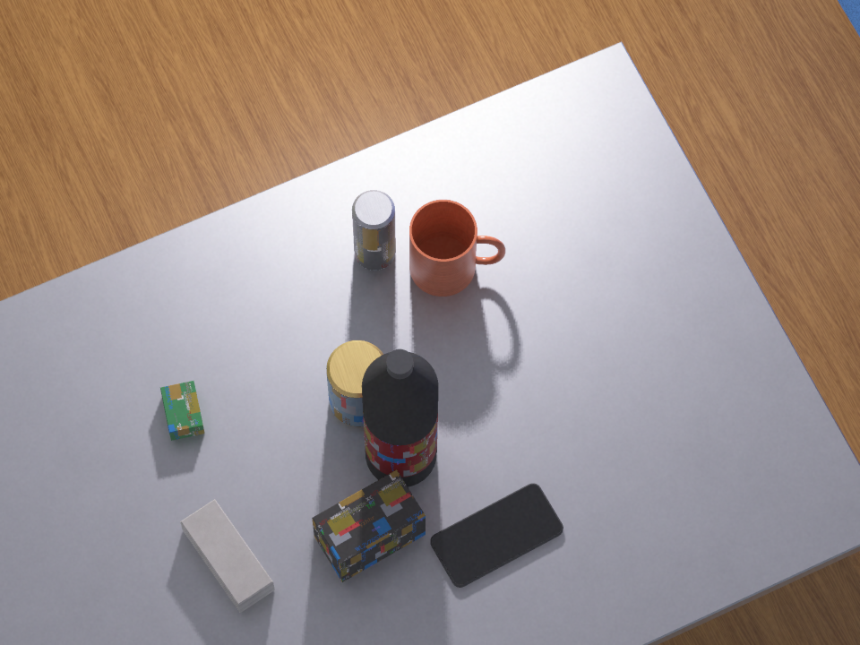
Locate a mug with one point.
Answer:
(446, 247)

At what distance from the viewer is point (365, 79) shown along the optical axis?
3.967 metres

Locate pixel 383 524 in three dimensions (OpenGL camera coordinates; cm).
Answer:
(-5.5, -23.9, -292.9)

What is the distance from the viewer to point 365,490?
294.4cm

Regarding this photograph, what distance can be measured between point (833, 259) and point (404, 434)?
1.219 meters

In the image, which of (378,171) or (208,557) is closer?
(208,557)

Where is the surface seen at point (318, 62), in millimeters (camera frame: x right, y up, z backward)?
(-179, 418, -3978)

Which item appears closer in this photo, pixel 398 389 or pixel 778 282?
pixel 398 389

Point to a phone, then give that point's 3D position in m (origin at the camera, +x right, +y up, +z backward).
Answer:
(496, 535), at (0.081, -0.257, -2.997)

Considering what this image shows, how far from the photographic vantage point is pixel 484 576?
298.5 centimetres

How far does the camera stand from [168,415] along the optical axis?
3.030 m

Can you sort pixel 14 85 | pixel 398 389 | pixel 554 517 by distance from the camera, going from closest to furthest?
pixel 398 389 → pixel 554 517 → pixel 14 85

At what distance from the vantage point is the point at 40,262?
12.606 feet

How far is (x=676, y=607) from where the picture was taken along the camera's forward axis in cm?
297.2

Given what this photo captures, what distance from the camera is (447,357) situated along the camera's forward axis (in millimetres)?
3092

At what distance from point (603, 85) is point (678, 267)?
274mm

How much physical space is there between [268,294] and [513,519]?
0.427 m

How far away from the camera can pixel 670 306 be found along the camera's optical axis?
3.120m

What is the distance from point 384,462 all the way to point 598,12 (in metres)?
1.298
